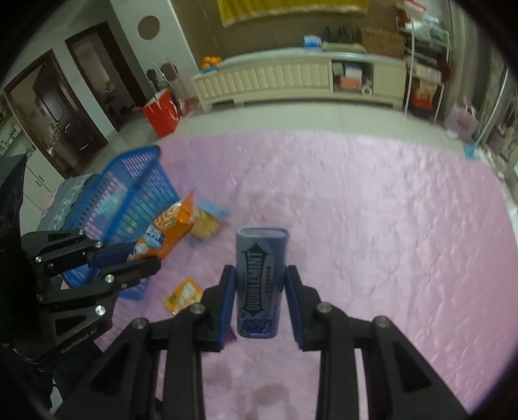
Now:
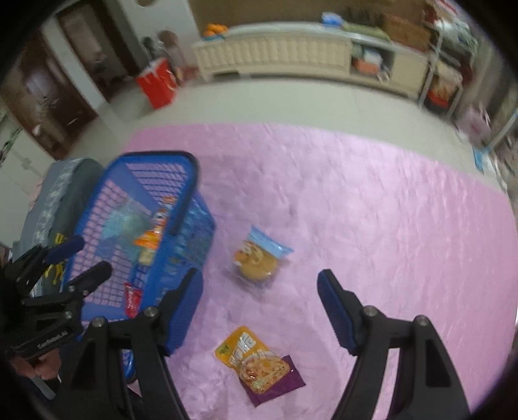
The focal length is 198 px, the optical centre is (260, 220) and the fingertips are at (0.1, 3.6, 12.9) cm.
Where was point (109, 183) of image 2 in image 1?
[108, 174]
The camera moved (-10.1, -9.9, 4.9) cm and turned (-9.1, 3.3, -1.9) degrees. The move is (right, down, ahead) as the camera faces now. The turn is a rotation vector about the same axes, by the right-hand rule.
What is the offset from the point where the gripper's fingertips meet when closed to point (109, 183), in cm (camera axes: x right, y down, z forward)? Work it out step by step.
In image 1: (108, 174)
Lens distortion: too large to triangulate
Estimated depth ≈ 22.7 cm
Right of the camera ≈ -22.4 cm
Down from the camera ≈ -5.5 cm
From the fingertips = (right, down, depth) − fingertips = (-22.4, -5.5, 22.7) − (0.1, 3.6, 12.9) = (-22.5, -9.1, 9.8) cm
Would the fingertips close on that exact spot? no
